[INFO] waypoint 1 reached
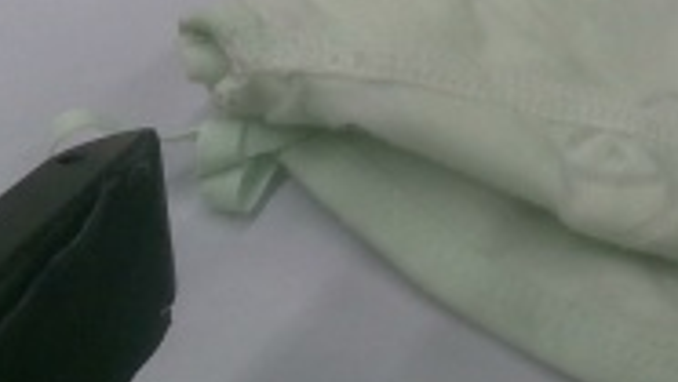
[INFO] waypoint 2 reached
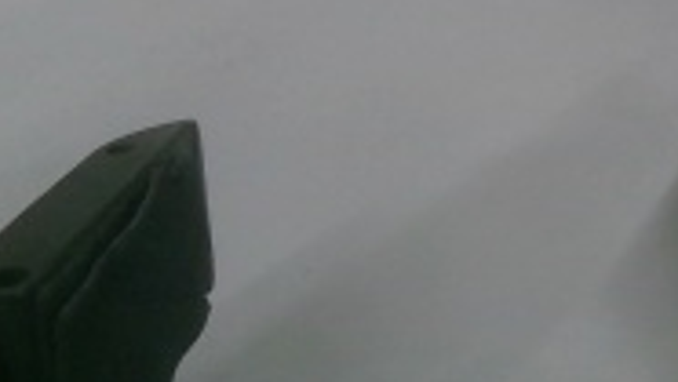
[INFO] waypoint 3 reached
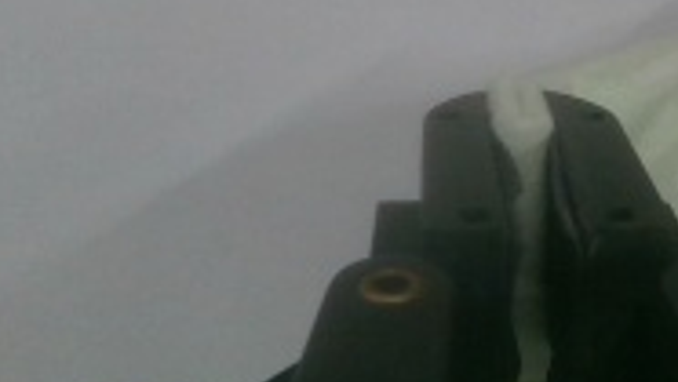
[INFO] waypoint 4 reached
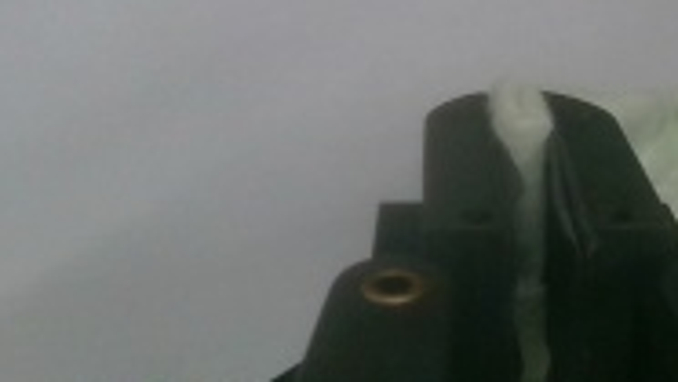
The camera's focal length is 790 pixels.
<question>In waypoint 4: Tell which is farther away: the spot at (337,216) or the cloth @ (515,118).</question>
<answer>the spot at (337,216)</answer>
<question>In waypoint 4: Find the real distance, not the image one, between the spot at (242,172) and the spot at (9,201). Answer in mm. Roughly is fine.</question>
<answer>61 mm</answer>
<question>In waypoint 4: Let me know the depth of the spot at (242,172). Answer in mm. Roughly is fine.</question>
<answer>236 mm</answer>
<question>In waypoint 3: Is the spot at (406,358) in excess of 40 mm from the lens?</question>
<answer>yep</answer>
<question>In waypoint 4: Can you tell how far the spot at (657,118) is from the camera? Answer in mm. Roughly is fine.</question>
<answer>126 mm</answer>
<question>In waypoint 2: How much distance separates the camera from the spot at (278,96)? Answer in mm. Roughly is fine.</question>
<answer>147 mm</answer>
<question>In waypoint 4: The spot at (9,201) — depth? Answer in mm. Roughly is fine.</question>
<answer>224 mm</answer>
